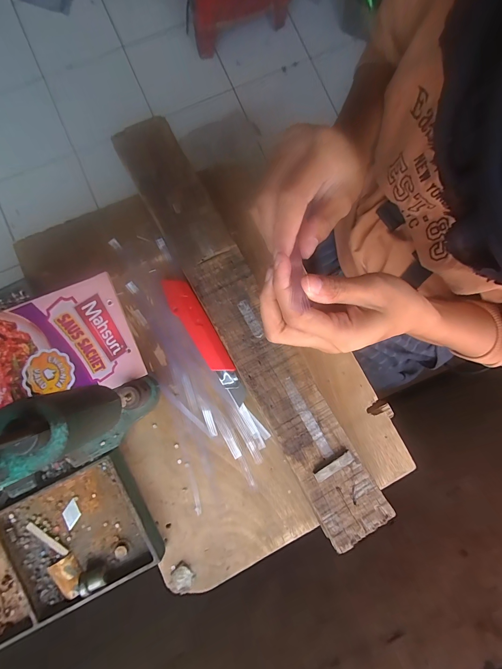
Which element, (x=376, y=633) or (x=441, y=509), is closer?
(x=376, y=633)

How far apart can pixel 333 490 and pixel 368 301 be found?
0.218 meters

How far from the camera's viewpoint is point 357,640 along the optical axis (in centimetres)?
32.9

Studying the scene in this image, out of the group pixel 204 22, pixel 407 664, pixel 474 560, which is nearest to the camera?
pixel 407 664

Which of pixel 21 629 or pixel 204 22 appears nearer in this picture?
pixel 21 629

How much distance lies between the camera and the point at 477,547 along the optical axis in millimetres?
377

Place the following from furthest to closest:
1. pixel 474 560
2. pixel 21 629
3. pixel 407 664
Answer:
pixel 474 560, pixel 21 629, pixel 407 664

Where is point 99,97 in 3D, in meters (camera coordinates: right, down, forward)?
(-0.589, -0.917, 1.176)

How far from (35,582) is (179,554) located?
152 mm

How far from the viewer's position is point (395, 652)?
30.4 cm

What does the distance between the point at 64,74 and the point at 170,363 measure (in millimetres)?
1378

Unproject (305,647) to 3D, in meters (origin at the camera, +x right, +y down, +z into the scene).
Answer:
(0.062, 0.357, 0.346)

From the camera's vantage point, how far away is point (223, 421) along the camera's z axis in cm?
36.4

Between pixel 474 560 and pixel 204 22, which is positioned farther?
pixel 204 22

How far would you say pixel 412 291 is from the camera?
0.211 m

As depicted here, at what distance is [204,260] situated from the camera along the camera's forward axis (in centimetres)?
34.0

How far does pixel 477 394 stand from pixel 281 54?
4.095ft

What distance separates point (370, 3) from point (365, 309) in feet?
4.311

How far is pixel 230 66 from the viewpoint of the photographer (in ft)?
3.493

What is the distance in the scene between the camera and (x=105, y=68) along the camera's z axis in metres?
1.109

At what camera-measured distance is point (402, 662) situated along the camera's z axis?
0.294 metres

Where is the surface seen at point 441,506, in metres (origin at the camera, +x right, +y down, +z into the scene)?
(0.295, 0.266, 0.470)

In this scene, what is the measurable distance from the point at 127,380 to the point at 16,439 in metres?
0.182
